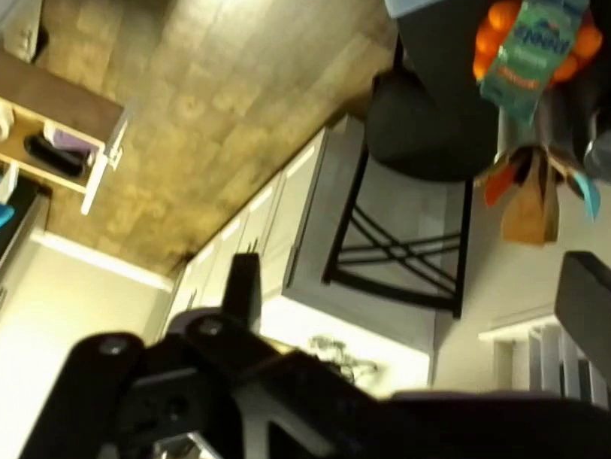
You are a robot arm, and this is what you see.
**Question:** How far from the black chair at (401, 249) is the spot at (573, 258)? I need it in metres. Return JSON.
**Answer:** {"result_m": 2.05}

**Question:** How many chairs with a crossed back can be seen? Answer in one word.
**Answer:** One

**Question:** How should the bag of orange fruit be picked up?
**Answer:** Gently, without squeezing the fruit.

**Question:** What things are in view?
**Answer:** There is a dark chair, a bag of orange fruit, cooking utensils in a holder, an open drawer, pale cabinets and a wood-look floor.

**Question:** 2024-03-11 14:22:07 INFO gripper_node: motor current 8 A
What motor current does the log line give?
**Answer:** The log line gives a motor current of 8 A.

